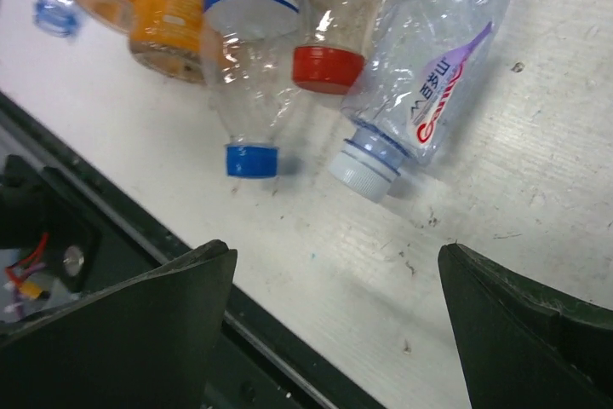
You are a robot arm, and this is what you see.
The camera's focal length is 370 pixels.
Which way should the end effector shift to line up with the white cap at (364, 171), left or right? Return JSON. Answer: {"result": "right"}
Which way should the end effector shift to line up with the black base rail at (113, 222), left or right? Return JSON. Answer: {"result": "left"}
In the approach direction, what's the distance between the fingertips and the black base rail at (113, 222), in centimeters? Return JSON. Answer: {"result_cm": 12.7}
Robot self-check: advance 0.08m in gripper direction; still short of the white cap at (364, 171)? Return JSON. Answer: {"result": false}
